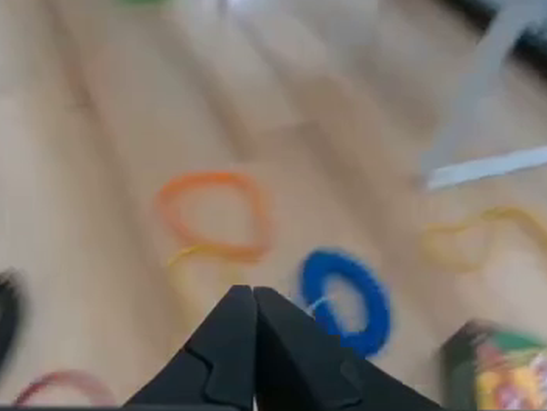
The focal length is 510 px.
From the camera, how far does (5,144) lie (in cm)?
27.6

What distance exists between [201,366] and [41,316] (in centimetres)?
17.1

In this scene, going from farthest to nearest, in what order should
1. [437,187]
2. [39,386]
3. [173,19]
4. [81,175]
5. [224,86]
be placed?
[173,19], [224,86], [437,187], [81,175], [39,386]

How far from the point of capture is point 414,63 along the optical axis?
445 mm

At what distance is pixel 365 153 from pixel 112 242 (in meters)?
0.178

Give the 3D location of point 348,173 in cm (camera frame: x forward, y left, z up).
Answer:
(32.3, -4.6, 2.0)

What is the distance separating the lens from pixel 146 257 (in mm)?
244

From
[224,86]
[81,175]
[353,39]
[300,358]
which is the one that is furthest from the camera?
[353,39]

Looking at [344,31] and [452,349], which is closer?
[452,349]

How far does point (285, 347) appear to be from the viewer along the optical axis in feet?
0.247

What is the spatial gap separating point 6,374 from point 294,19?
379 mm

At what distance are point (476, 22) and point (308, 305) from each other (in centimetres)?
40.9

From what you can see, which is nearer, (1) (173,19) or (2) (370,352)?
(2) (370,352)

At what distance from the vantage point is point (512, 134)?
39.5 cm

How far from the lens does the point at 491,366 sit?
21.1cm

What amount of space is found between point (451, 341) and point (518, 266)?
85 mm

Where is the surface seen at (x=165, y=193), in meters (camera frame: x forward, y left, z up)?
(0.276, 0.061, 0.006)

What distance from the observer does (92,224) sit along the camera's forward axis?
0.250 m

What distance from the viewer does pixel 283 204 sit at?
290 mm

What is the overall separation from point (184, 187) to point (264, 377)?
0.683 feet

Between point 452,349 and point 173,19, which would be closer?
point 452,349

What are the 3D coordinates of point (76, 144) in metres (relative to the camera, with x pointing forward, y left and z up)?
(0.289, 0.117, 0.037)

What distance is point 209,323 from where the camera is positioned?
8.4 cm
